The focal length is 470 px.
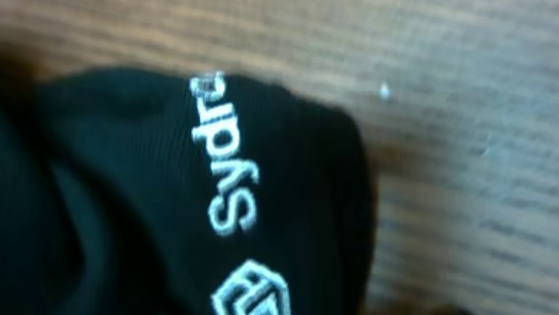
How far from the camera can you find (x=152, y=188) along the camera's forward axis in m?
0.08

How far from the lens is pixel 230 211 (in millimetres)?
81

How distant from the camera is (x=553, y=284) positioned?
0.09m

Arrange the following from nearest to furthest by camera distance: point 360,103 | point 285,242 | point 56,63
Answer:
point 285,242 → point 360,103 → point 56,63

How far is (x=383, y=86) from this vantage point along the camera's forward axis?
105 millimetres

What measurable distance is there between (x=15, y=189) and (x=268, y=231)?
0.154 feet

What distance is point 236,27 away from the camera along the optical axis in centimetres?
11.5

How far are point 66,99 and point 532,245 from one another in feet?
0.34

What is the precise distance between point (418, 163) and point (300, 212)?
3.4 centimetres

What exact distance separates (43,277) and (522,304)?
0.09m

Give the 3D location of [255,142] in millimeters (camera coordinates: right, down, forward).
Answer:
(-4, -3, 83)

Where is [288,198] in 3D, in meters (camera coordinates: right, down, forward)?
(0.002, 0.007, 0.083)

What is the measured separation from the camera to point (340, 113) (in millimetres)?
102

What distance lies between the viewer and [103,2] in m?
0.12

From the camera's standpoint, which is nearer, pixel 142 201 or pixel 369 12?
pixel 142 201

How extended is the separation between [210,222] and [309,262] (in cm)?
1.9

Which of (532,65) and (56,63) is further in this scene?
(56,63)

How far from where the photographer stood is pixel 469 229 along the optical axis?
0.10 metres

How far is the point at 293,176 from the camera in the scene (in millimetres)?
84

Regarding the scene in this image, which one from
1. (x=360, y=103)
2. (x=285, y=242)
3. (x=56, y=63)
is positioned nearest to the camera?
(x=285, y=242)

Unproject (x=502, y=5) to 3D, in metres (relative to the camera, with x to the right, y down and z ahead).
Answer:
(0.050, -0.034, 0.100)

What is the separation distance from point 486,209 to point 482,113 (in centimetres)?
2.1

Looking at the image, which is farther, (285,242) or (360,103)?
(360,103)
